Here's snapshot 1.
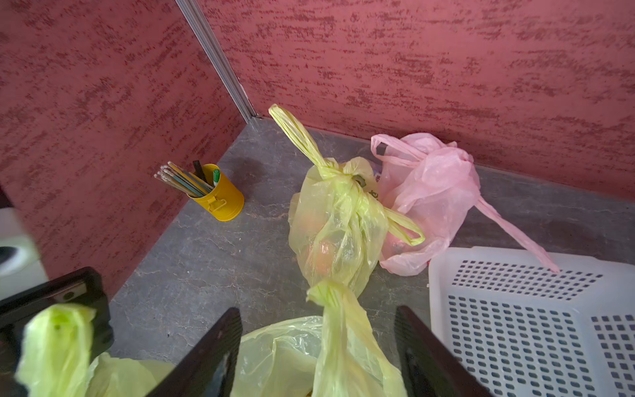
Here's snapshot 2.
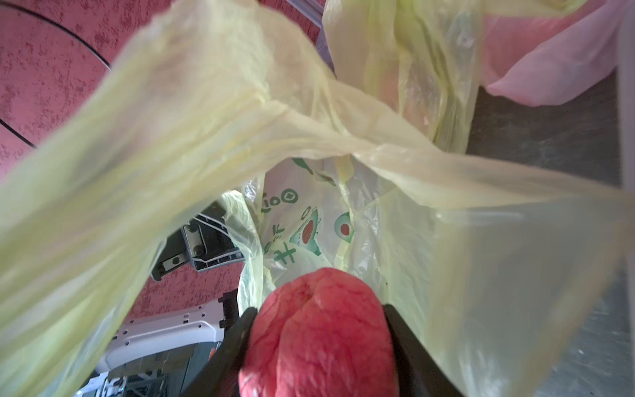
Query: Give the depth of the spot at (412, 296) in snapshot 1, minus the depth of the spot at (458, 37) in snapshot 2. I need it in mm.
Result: 230 mm
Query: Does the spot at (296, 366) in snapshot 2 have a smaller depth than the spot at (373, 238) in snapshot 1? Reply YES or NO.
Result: YES
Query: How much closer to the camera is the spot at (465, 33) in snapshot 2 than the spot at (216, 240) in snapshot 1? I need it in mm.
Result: 395 mm
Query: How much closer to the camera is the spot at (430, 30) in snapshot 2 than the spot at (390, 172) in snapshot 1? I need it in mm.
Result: 238 mm
